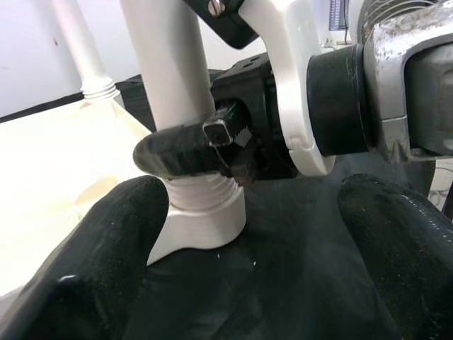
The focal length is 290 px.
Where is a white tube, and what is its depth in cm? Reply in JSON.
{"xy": [164, 30], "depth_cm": 13.9}
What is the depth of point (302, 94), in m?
0.10
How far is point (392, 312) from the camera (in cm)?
7.3
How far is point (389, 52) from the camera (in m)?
0.09
